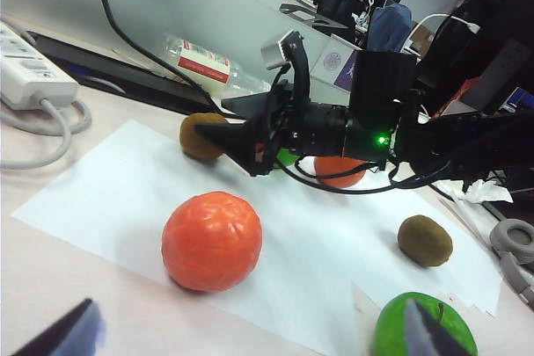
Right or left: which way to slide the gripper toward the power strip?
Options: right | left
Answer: left
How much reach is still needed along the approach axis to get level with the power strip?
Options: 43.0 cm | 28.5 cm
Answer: 28.5 cm
